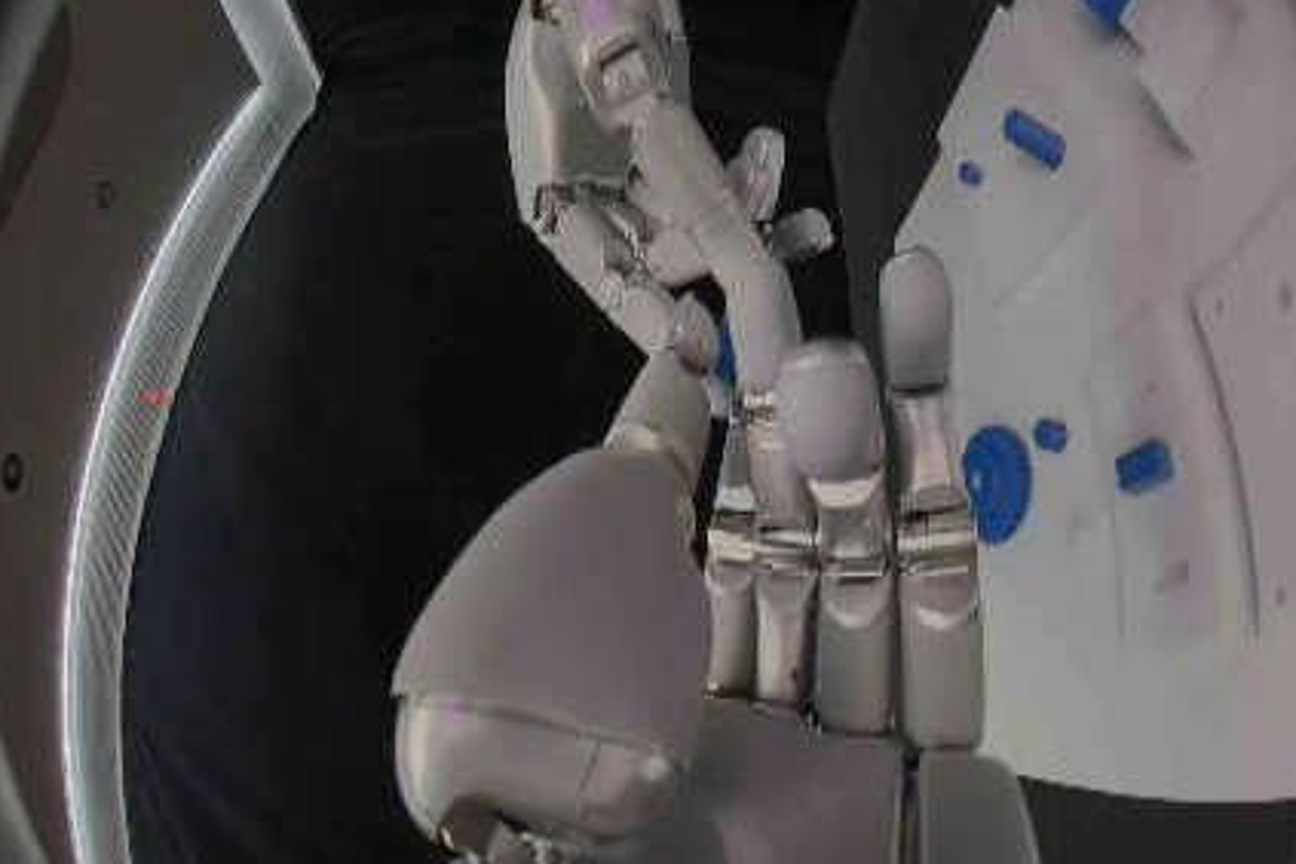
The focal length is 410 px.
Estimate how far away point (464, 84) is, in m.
0.78
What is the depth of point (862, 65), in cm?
45.0
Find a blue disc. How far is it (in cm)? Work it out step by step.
Pixel: (997, 470)
Edges: (987, 426), (1010, 537)
Size in pixels = sqrt((1010 - 987)**2 + (537 - 426)**2) = 113 px
True size ~ 5.5 cm
Distance from the camera = focal length * true size / size in pixels = 410 * 5.5 / 113 = 20.0 cm
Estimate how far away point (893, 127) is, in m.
0.38
